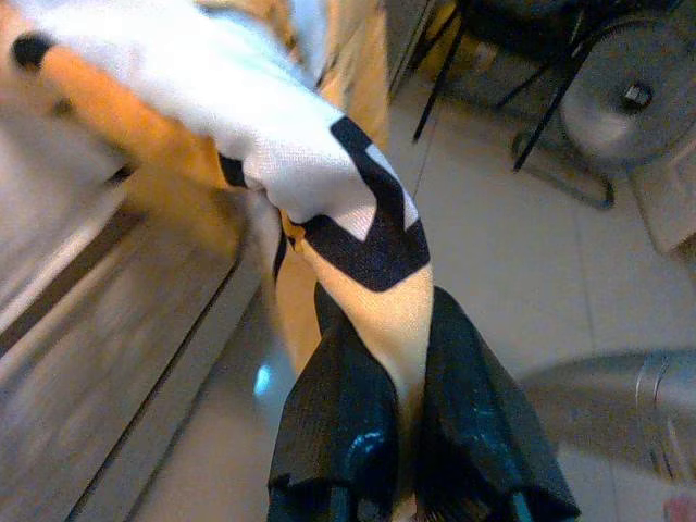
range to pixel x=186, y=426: 65.7 centimetres
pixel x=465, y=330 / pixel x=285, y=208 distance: 3.5 centimetres
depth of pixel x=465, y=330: 7.0 centimetres
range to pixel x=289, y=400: 6.5 centimetres
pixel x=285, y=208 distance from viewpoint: 7.4 centimetres
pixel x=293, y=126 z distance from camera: 7.2 centimetres
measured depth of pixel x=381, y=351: 6.5 centimetres
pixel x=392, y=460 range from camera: 6.0 centimetres
